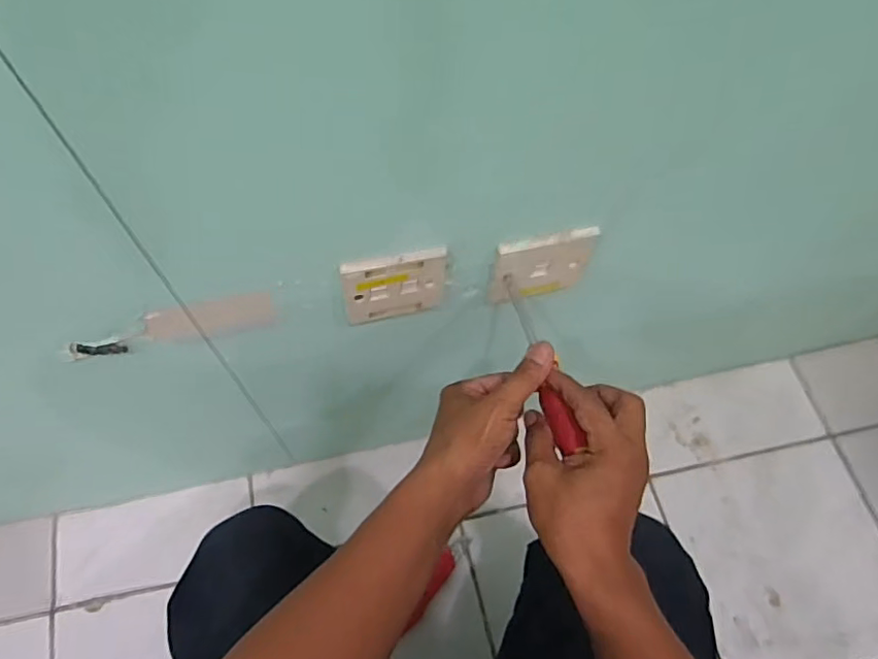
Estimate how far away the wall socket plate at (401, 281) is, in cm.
49.1
